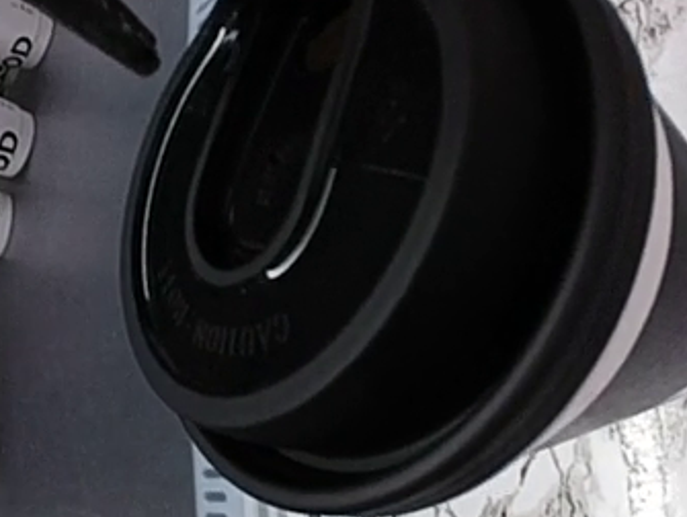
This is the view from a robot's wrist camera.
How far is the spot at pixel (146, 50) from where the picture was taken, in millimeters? 84 mm.
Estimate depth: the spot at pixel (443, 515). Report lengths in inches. 8.4 in.
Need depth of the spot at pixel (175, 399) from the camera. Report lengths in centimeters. 8.8 cm.
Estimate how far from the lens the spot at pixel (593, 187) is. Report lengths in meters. 0.067 m.
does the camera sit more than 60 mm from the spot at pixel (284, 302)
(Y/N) Y.
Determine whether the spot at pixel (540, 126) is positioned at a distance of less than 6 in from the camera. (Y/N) Y.
